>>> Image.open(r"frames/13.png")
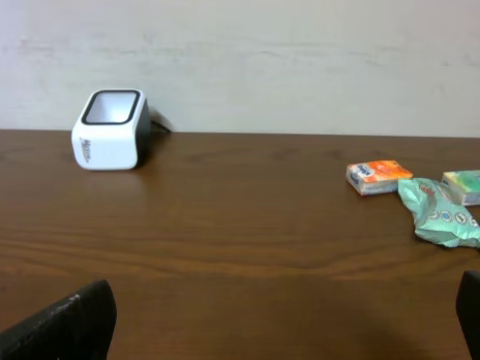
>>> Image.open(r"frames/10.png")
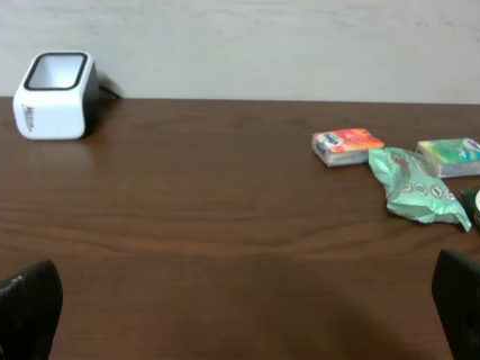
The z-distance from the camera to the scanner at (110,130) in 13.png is 0.449 m.
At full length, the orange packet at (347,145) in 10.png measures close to 0.085 m.
